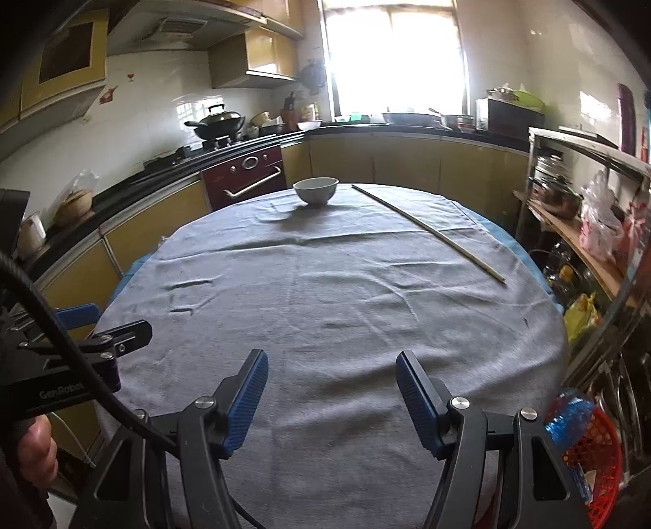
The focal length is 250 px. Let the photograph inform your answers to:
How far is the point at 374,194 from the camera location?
0.655 meters

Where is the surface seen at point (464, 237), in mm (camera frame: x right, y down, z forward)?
(263, -96, 429)

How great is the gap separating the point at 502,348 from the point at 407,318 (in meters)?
0.123

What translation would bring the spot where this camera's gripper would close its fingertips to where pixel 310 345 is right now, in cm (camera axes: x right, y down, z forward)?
(-2.2, 2.8, 14.1)

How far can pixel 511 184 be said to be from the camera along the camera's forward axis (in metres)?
1.137

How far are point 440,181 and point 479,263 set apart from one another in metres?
1.225

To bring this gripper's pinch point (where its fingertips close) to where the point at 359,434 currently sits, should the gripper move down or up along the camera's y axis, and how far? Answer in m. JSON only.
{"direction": "down", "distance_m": 0.089}

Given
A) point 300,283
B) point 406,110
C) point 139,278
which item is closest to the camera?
point 300,283

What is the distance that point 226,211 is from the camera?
691 millimetres

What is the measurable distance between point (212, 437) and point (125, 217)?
732 millimetres

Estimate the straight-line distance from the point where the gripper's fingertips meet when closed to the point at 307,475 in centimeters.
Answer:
12.0

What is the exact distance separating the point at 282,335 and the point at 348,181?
4.826 ft

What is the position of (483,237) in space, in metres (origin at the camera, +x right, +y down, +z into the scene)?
(0.304, -0.097, 0.421)

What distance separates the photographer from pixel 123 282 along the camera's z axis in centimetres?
42.1

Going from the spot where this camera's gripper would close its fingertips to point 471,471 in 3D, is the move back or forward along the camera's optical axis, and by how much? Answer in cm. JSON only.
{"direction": "back", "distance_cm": 8.5}

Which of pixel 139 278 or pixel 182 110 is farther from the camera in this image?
pixel 182 110

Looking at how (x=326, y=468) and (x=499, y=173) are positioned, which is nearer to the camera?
(x=326, y=468)

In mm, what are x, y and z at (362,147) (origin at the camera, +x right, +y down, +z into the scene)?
(210, -875, 1388)

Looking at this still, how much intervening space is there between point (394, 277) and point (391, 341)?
0.118 metres

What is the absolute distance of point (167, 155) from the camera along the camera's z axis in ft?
3.448

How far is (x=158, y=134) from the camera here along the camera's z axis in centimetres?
94.1

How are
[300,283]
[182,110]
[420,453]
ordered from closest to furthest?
[420,453] → [300,283] → [182,110]

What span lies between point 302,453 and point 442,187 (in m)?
1.564

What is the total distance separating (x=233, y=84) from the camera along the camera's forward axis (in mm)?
1207

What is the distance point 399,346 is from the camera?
25.6 cm

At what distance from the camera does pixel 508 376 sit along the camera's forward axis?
0.636 feet

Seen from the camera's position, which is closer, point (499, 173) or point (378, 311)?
point (378, 311)
